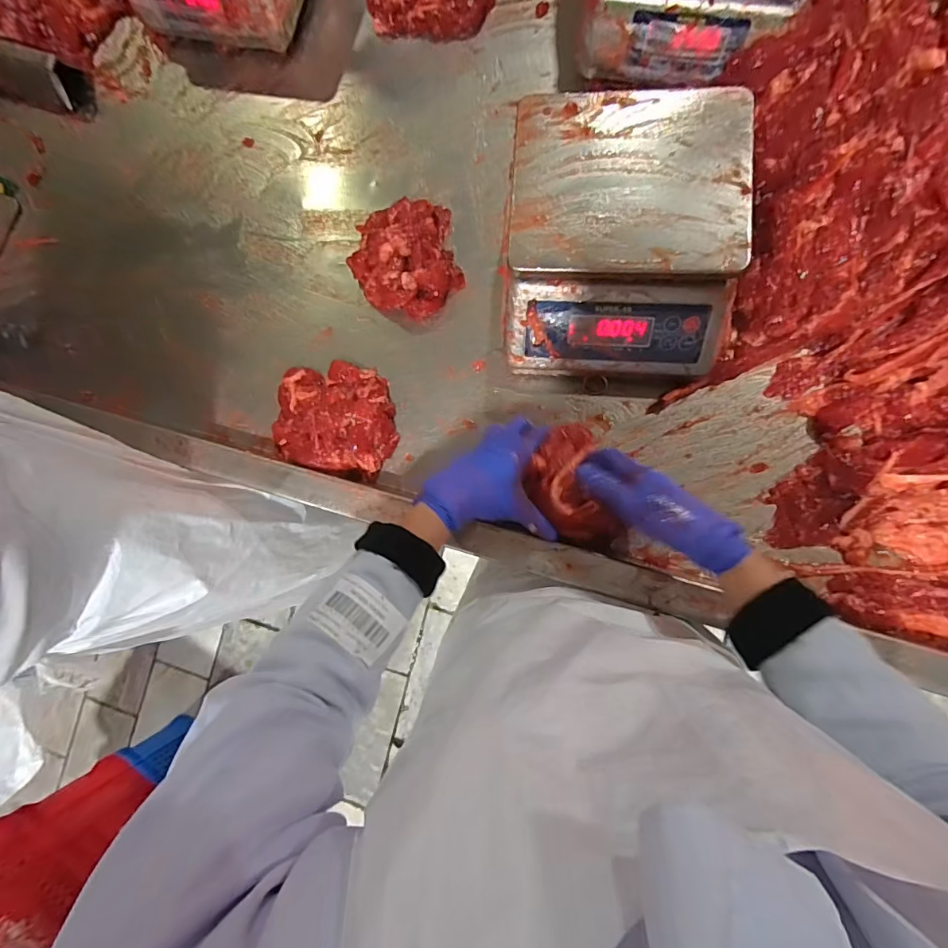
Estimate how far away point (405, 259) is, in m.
0.546
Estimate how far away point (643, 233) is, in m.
0.440
